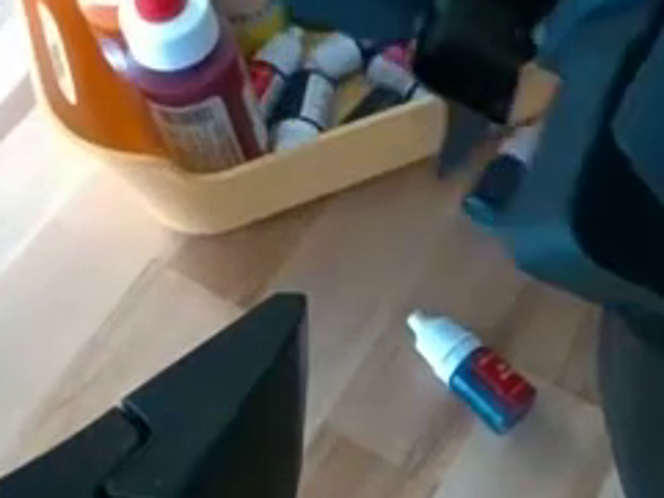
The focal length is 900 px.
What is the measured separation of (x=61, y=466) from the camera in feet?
0.22

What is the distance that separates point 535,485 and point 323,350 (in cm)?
8.4

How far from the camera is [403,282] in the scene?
32.5cm

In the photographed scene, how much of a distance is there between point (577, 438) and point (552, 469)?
0.01 meters

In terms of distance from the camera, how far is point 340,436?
0.30 m

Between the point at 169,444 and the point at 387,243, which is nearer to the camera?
the point at 169,444

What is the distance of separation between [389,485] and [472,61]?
0.476 feet

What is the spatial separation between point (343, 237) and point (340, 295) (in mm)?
24

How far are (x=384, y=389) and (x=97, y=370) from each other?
0.10m

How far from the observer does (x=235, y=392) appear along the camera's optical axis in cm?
7.9

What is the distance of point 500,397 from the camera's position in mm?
284

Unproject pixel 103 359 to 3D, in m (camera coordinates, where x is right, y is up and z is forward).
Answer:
(-0.081, -0.039, 0.327)

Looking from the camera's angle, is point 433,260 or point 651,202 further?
point 433,260

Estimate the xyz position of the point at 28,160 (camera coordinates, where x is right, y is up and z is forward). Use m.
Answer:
(-0.124, 0.037, 0.373)

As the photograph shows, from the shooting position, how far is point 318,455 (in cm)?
30.0

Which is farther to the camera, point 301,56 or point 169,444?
point 301,56

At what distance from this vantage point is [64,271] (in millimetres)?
346

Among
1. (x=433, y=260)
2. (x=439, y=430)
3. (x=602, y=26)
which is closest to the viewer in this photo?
(x=602, y=26)

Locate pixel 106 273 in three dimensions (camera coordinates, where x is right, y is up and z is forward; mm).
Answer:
(-84, -9, 343)

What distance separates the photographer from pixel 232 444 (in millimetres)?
72

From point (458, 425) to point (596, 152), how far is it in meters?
0.16

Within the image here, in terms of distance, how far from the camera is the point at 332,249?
335mm

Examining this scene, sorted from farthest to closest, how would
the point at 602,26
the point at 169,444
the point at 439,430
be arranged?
the point at 439,430, the point at 602,26, the point at 169,444
